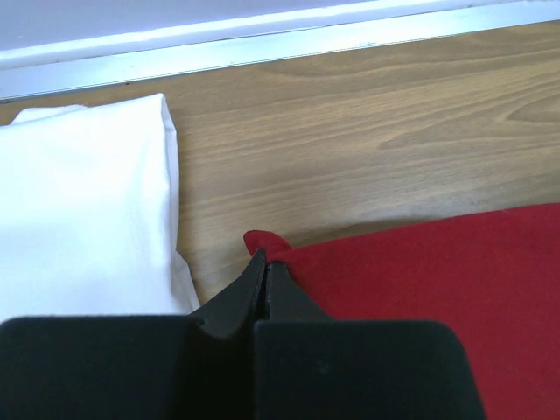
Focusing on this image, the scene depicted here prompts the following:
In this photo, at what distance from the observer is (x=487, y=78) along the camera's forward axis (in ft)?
0.801

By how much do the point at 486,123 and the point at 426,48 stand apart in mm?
68

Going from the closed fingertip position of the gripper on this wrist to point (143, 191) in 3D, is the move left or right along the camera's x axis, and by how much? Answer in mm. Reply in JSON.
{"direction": "left", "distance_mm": 70}

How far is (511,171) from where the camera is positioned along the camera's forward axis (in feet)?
0.791

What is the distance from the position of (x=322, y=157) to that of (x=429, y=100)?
88mm

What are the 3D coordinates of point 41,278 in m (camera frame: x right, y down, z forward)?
(-0.133, 0.036, 0.188)

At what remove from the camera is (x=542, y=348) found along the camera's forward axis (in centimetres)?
20.5

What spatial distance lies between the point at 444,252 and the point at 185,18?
0.723ft

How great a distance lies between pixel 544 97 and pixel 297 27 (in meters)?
0.186

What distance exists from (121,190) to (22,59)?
12.6 cm

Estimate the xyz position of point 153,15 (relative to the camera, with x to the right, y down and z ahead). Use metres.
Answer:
(-0.083, -0.128, 0.219)

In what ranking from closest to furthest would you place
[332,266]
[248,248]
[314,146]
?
[332,266] < [248,248] < [314,146]

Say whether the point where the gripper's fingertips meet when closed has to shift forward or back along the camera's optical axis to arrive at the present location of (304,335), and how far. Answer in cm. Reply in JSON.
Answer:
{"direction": "back", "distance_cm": 11.6}

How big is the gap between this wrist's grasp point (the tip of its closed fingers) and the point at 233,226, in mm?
79

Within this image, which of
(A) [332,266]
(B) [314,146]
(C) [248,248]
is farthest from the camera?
(B) [314,146]

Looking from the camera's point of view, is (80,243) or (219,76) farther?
(219,76)

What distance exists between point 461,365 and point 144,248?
183 mm

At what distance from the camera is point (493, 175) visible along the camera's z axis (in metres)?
0.240

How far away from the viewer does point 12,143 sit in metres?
0.185

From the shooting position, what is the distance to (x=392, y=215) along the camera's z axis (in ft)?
0.762

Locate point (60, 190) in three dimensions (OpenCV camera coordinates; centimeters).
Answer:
(-12.2, -1.3, 18.7)

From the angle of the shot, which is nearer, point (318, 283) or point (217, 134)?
point (318, 283)

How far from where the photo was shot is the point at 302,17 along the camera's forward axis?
0.236 meters

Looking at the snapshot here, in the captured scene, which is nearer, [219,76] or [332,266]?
[332,266]

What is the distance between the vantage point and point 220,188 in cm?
22.4

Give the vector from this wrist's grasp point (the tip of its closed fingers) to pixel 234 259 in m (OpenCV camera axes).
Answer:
(-0.025, 0.011, 0.073)

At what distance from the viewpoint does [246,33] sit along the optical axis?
0.233 m
